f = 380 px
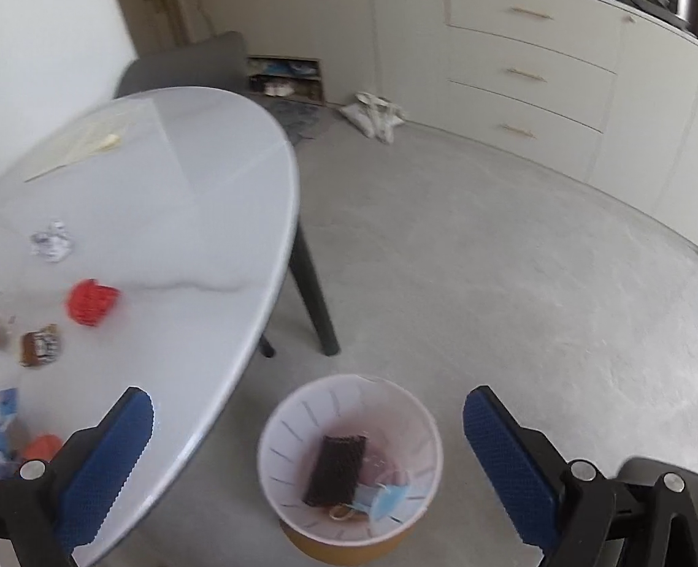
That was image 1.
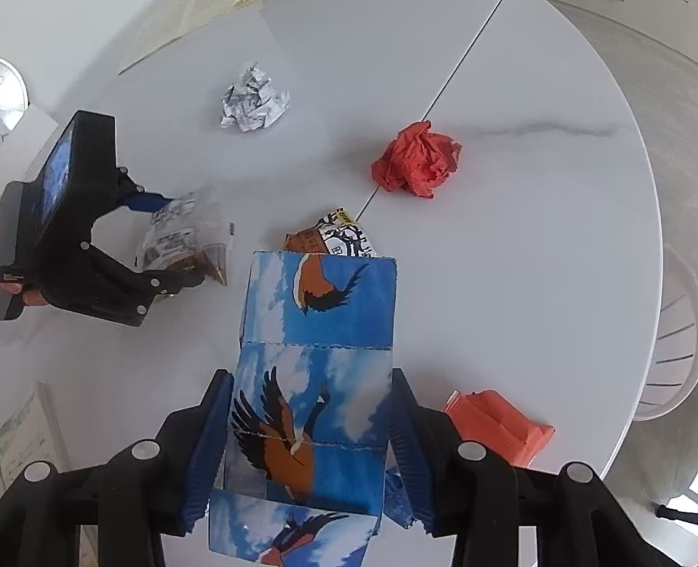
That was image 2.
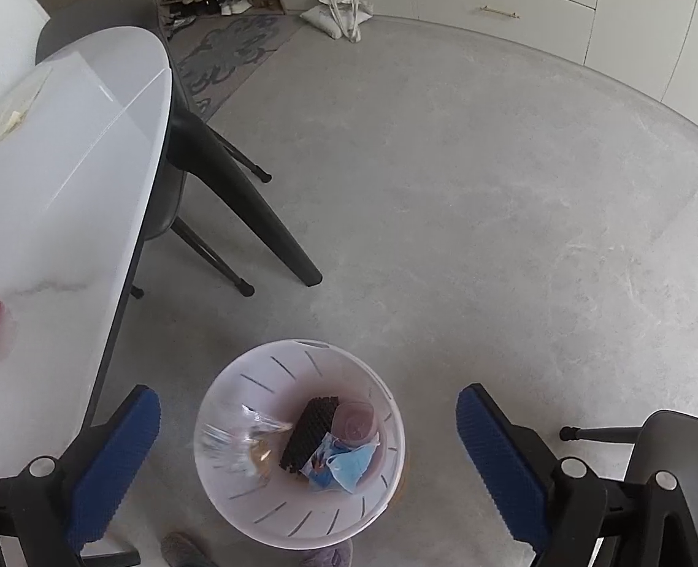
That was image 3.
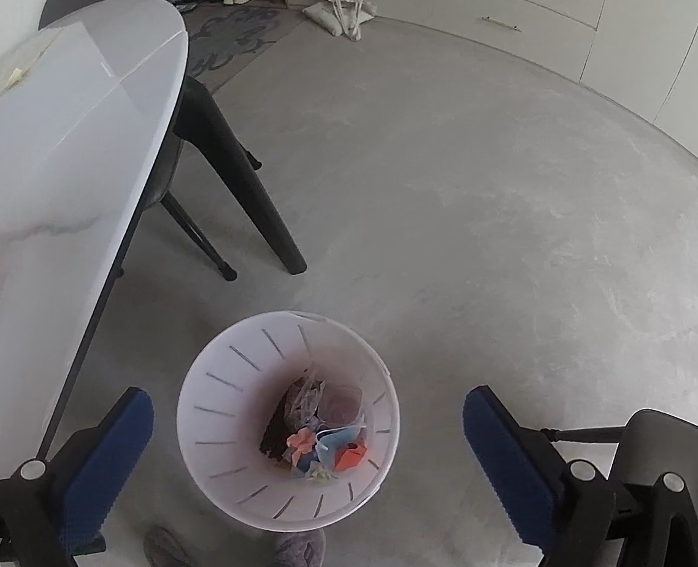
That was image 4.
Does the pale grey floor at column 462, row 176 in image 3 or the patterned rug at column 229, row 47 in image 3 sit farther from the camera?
The patterned rug
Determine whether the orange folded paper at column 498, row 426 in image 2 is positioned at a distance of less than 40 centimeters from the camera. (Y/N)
Y
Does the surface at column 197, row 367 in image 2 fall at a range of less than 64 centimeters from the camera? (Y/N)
Y
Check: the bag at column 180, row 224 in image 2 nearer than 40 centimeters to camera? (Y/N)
Y
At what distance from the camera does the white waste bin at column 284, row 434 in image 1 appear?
About 55.7 centimeters
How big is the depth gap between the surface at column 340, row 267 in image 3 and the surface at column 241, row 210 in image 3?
About 39.2 centimeters
